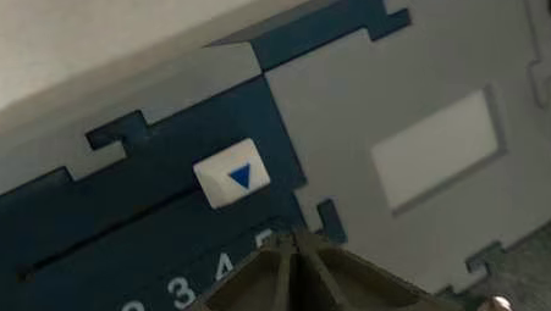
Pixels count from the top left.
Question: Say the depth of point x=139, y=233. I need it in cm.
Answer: 15.1 cm

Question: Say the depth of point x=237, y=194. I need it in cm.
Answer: 14.4 cm

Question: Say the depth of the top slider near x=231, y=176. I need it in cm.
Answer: 14.3 cm

